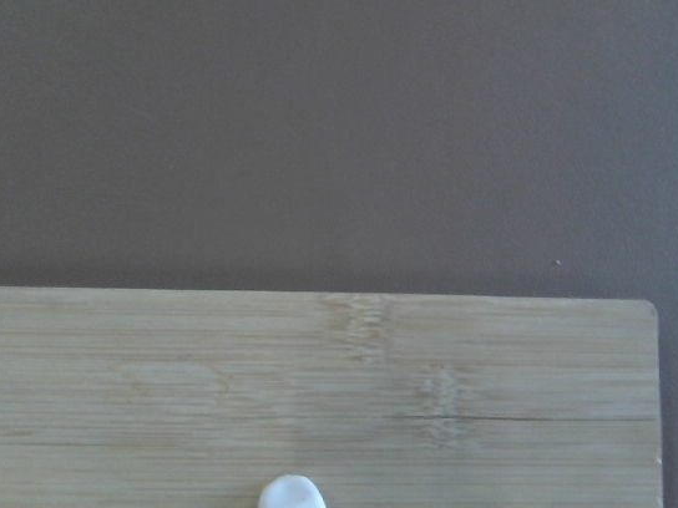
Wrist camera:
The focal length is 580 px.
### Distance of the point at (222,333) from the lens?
6.4 inches

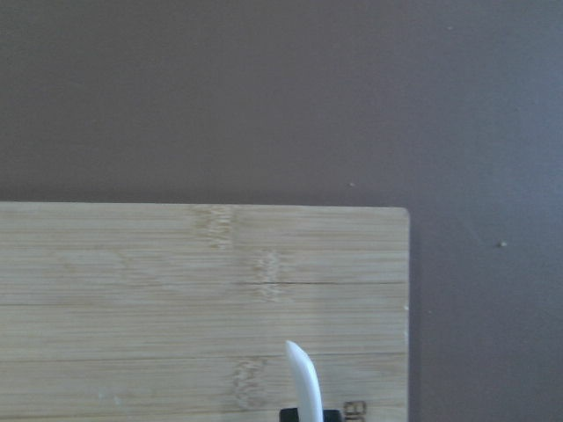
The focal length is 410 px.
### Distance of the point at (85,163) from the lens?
7.3 inches

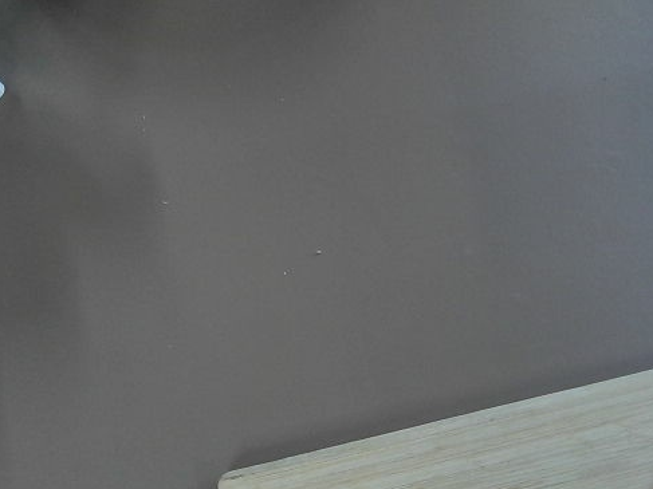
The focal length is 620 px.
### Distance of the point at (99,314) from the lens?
13.6 inches

